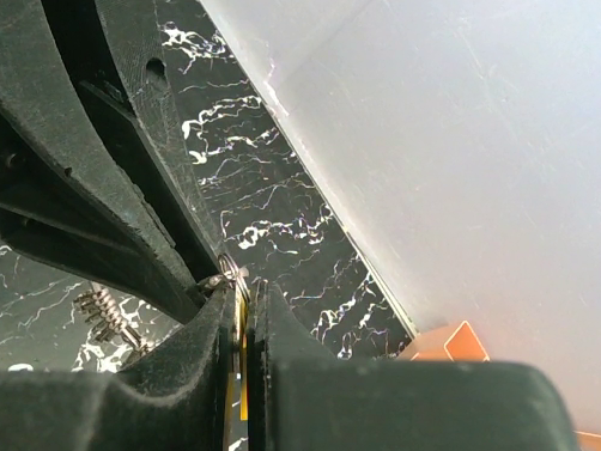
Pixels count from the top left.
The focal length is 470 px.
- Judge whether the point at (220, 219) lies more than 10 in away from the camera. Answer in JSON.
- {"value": true}
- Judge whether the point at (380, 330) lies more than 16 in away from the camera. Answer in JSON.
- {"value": true}
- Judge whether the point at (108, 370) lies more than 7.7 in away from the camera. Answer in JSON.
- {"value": true}
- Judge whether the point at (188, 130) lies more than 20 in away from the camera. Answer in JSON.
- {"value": true}
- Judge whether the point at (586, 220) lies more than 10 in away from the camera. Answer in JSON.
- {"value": true}
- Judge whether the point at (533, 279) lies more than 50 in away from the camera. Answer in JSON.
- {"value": false}
